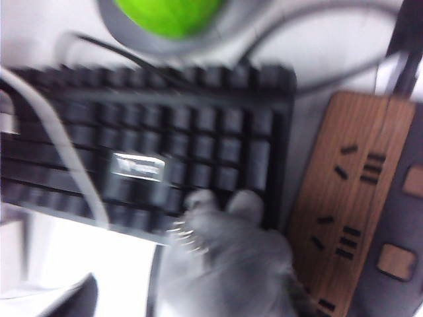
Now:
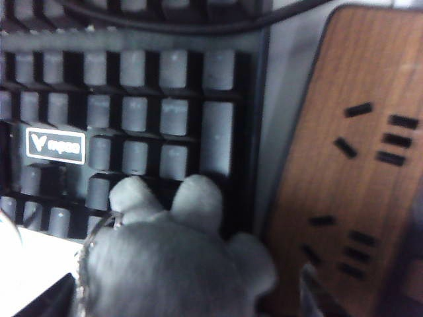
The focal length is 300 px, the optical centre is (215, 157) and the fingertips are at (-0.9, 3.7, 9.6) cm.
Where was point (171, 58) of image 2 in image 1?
[233, 114]
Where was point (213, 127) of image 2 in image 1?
[256, 157]
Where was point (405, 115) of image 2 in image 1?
[377, 155]
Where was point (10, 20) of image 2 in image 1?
[124, 85]
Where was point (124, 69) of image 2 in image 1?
[202, 119]
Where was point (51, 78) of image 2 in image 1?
[149, 122]
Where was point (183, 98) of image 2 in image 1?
[238, 138]
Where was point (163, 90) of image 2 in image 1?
[225, 133]
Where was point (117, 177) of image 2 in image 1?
[188, 188]
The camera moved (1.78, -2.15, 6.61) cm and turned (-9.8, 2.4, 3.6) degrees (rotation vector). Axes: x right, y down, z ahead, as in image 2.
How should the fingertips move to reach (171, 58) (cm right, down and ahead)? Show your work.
In image 1: (233, 114)
Lens distortion: small
With the camera's turn undone = (233, 114) rotated by (9.8, -2.4, -3.6) degrees = (216, 59)
Parallax in x = 216 - 171 = 45 px
Pixels from centre = 216 - 215 = 1 px
Depth = (focal length * move right - pixels from centre * move ahead) / parallax = (300 * 1.78 - 1 * 6.61) / 45 = (534 - 6.61) / 45 = 527.39 / 45 = 11.7 cm
Right of the camera = (x - centre x) * depth / focal length = (171 - 215) * 11.7 / 300 = -1.7 cm
Down from the camera = (y - centre y) * depth / focal length = (58 - 157) * 11.7 / 300 = -3.9 cm
From the fingertips = (right, down, depth) - fingertips = (-1.7, -3.9, 11.7) - (-0.9, 3.7, 9.6) = (-0.8, -7.6, 2.1) cm
Between the fingers? no
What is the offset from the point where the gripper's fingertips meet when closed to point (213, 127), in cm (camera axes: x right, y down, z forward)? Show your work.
In image 1: (256, 157)
Lens distortion: small
With the camera's turn undone = (256, 157) rotated by (9.8, -2.4, -3.6) degrees = (242, 103)
Parallax in x = 242 - 213 = 29 px
Pixels from centre = 242 - 215 = 27 px
Depth = (focal length * move right - pixels from centre * move ahead) / parallax = (300 * 1.78 - 27 * 6.61) / 29 = (534 - 178.47) / 29 = 355.53 / 29 = 12.3 cm
Right of the camera = (x - centre x) * depth / focal length = (213 - 215) * 12.3 / 300 = -0.1 cm
Down from the camera = (y - centre y) * depth / focal length = (127 - 157) * 12.3 / 300 = -1.2 cm
From the fingertips = (right, down, depth) - fingertips = (-0.1, -1.2, 12.3) - (-0.9, 3.7, 9.6) = (0.8, -4.9, 2.7) cm
Between the fingers? no
